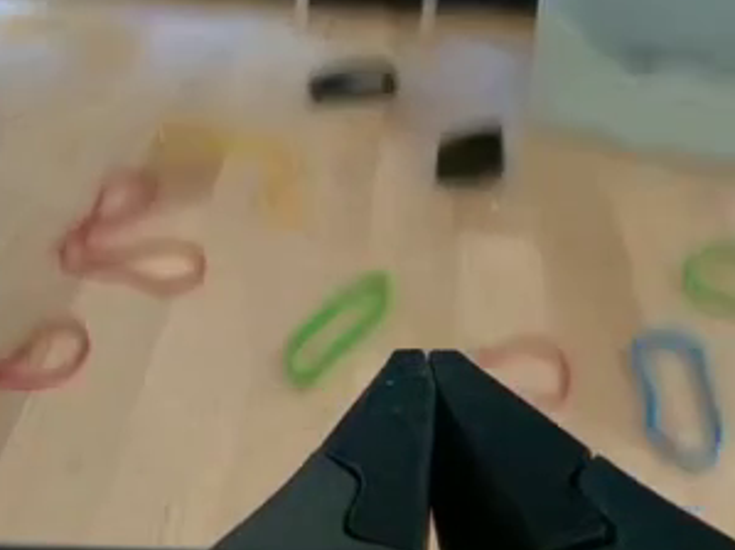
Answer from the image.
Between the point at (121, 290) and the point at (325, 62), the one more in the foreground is the point at (121, 290).
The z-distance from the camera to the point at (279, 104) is 537 mm.
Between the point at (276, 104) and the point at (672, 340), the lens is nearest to the point at (672, 340).
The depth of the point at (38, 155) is 474 mm.
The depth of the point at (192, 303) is 392 mm.
